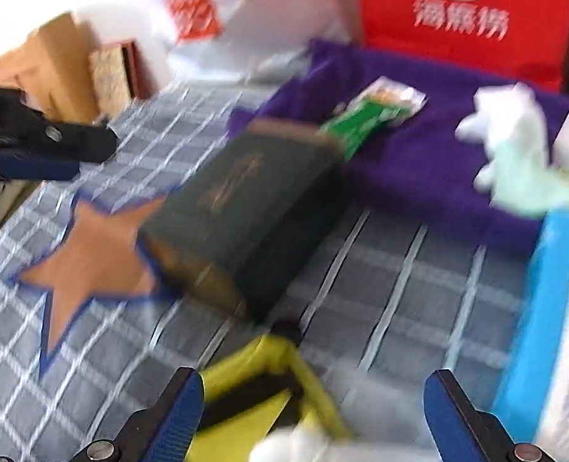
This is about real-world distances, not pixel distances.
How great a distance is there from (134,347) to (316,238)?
138mm

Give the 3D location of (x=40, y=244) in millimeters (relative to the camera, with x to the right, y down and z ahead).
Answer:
(-240, 6, 322)

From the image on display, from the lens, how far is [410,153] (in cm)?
30.2

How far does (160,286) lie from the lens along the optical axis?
259mm

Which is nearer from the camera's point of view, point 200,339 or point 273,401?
point 273,401

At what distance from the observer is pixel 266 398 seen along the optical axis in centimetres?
17.6

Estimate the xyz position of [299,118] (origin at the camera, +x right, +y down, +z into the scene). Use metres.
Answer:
(0.012, -0.102, 0.338)

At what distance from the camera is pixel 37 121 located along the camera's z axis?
5.18 inches

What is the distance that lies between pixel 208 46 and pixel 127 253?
25.7 centimetres

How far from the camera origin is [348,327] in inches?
8.36

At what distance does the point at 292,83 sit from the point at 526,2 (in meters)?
0.243

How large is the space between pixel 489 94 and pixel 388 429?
257mm

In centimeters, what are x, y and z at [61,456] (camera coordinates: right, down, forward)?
(-14.6, 13.6, 18.1)

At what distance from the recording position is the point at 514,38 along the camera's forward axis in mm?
293

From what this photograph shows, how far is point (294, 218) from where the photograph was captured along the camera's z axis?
0.708ft

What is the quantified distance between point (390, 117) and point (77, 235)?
30.5 centimetres

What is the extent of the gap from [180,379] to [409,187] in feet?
0.614

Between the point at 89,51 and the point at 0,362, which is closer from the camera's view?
the point at 0,362

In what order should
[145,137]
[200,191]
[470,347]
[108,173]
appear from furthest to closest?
1. [145,137]
2. [108,173]
3. [200,191]
4. [470,347]

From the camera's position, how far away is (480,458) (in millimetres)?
64

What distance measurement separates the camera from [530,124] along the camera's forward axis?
0.223m

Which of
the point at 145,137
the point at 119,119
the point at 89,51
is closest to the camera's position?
the point at 145,137

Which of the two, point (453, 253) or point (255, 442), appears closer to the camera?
point (255, 442)
